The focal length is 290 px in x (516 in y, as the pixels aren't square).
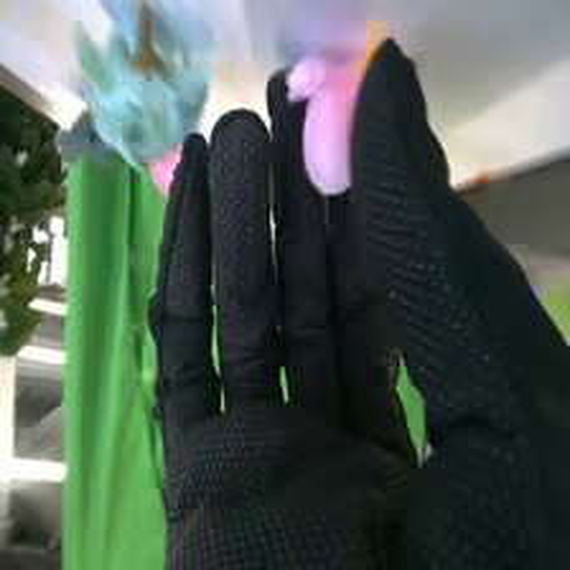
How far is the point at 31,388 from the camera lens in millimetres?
3351

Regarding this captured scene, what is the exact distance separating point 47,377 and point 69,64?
4.35 meters

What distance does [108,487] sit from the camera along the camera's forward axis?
121.7cm

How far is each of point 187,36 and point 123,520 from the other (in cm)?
145.9

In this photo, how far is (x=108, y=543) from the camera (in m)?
1.24

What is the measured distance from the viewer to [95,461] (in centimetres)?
122.4

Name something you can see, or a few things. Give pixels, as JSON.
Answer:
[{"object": "teal flower", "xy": [146, 90]}, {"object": "pink flower", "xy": [329, 133]}]

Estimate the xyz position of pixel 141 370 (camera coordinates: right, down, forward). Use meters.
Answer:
(-0.635, 0.213, 1.240)

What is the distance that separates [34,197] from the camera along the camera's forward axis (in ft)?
6.75

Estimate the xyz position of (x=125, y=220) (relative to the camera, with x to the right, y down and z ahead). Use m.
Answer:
(-0.702, -0.154, 1.241)

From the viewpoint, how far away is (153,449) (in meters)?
1.25

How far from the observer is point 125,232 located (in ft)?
4.07

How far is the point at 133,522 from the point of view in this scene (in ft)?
4.08

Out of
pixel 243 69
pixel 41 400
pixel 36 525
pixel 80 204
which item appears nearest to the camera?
pixel 243 69

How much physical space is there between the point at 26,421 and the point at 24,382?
0.27 m

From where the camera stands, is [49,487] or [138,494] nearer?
[138,494]

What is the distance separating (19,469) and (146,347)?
2.55 m

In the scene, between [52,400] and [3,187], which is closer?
[3,187]
